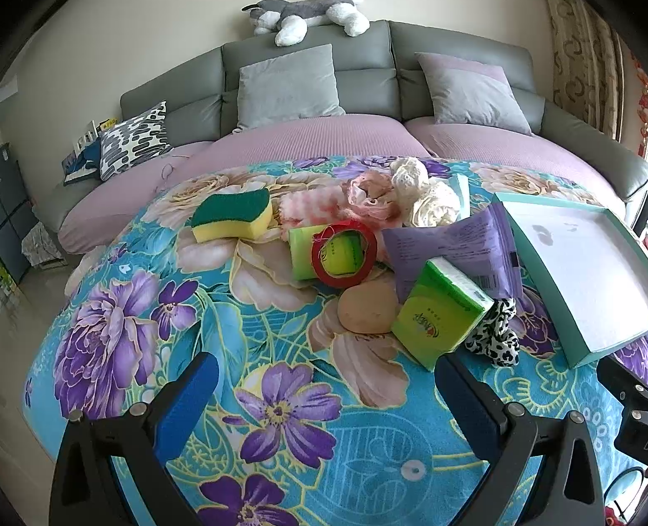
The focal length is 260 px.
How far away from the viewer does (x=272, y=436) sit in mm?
135

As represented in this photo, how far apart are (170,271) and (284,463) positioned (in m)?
0.25

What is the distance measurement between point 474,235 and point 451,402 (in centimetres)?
10.2

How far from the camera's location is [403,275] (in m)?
0.19

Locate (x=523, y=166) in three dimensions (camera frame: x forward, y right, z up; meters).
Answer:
(0.439, 0.467, 0.240)

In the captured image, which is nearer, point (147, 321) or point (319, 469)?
point (319, 469)

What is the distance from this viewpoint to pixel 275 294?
23.2cm

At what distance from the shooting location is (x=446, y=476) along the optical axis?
9.9 centimetres

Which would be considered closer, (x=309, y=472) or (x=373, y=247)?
(x=309, y=472)

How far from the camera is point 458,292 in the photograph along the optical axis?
13.1 cm

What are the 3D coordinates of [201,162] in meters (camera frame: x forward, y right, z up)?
(0.625, -0.344, 0.289)

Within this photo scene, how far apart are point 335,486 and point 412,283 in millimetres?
151

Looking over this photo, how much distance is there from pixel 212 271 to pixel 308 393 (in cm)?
17.3

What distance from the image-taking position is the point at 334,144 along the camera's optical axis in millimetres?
548

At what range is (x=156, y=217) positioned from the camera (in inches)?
14.72

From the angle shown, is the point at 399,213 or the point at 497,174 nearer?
the point at 399,213

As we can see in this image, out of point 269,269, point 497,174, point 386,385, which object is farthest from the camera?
point 497,174

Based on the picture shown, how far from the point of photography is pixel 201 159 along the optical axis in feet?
2.12

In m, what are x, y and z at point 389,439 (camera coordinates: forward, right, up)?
(0.126, 0.041, -0.107)

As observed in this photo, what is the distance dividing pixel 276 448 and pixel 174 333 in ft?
0.47

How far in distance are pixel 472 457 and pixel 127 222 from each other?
37.64 inches

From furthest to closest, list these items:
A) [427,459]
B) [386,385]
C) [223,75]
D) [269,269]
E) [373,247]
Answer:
[223,75]
[269,269]
[373,247]
[386,385]
[427,459]

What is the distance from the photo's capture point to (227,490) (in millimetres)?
104
